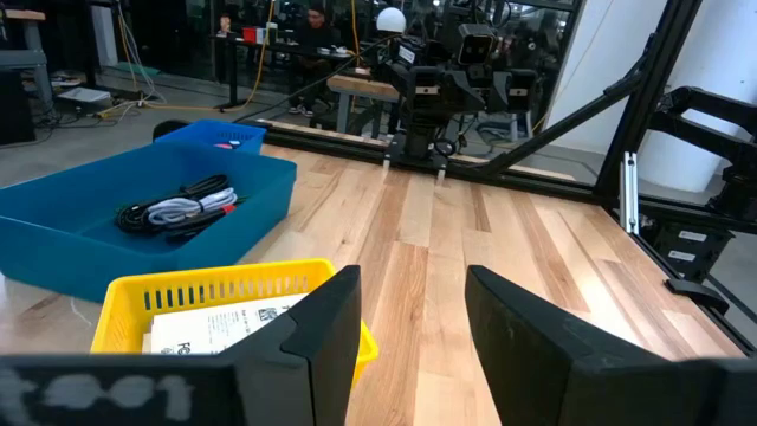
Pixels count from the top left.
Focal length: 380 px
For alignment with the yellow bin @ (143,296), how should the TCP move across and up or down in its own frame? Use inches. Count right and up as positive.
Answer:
(-6.9, -3.4)
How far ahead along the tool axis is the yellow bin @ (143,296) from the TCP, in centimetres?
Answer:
13.2
